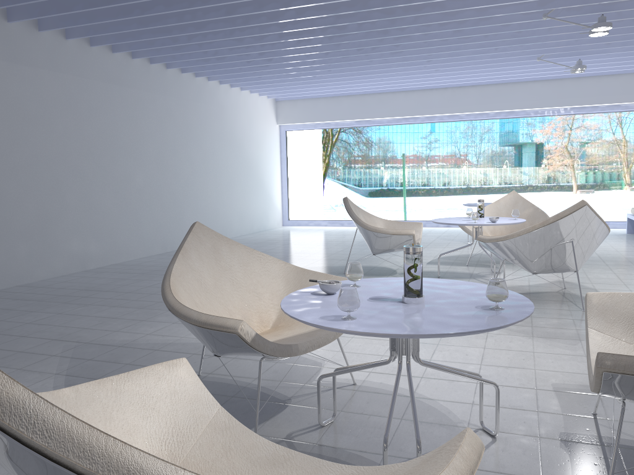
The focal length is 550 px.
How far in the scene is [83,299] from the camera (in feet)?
14.8

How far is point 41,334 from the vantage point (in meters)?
3.50

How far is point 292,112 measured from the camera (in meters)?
10.6

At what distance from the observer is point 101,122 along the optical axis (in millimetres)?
6250

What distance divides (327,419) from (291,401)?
23cm

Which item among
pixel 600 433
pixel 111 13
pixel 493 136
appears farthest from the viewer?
pixel 493 136

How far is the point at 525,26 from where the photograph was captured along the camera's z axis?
5.80 m

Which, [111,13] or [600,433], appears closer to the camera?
[600,433]

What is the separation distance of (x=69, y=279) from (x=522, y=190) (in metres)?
8.66

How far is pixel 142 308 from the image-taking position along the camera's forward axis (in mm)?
4154

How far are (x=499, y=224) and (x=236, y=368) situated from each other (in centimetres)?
274

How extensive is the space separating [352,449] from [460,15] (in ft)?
15.4

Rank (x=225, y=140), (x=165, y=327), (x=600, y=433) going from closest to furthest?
(x=600, y=433) < (x=165, y=327) < (x=225, y=140)

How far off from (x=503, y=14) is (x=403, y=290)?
439cm

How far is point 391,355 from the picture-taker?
1.88m

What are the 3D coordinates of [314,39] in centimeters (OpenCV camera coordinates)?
(-3, -226, 626)

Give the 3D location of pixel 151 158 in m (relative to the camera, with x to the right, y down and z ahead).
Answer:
(-2.14, -1.03, 7.11)

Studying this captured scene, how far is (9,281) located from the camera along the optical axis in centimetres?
515

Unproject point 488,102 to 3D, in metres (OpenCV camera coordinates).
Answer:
(2.91, -2.29, 9.32)

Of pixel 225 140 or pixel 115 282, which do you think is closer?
pixel 115 282

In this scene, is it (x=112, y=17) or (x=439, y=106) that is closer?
(x=112, y=17)

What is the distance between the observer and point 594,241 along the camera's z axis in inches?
155

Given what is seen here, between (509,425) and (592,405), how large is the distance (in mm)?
430
